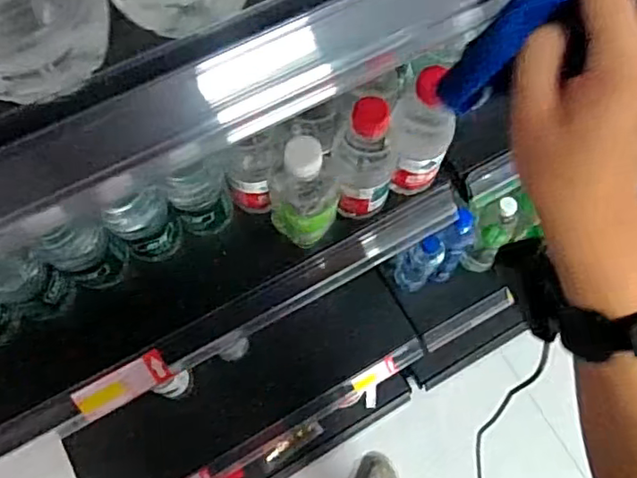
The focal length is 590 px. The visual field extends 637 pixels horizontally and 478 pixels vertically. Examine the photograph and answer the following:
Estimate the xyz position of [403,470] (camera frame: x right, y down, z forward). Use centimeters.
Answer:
(20.9, 57.3, 145.4)

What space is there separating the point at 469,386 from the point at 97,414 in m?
1.017

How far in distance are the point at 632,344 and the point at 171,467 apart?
0.946 meters

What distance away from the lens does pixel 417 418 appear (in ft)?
4.760

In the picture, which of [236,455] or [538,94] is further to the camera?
[236,455]

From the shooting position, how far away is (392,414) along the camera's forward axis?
1459mm

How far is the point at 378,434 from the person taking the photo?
1462 mm

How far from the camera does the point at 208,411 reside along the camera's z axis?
109.2 centimetres

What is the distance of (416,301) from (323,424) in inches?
18.10

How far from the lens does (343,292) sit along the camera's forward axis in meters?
1.164

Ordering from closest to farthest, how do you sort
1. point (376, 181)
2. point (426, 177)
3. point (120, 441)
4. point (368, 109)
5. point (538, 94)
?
point (538, 94) < point (368, 109) < point (376, 181) < point (426, 177) < point (120, 441)

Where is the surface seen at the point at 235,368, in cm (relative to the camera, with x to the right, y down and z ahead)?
(-15.7, 24.5, 111.5)

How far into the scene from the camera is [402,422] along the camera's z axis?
4.782 ft

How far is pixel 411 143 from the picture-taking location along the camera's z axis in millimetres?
571

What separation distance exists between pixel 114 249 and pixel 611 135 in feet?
1.451

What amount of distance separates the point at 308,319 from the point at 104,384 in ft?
1.957

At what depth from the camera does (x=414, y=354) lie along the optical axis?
116.9 cm

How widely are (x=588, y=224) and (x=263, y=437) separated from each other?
968 millimetres

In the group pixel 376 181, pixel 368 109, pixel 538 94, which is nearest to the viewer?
pixel 538 94

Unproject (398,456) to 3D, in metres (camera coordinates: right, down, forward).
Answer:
(0.198, 0.538, 1.455)

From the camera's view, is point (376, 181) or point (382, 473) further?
point (382, 473)

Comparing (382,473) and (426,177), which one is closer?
(426,177)

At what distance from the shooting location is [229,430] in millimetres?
1107
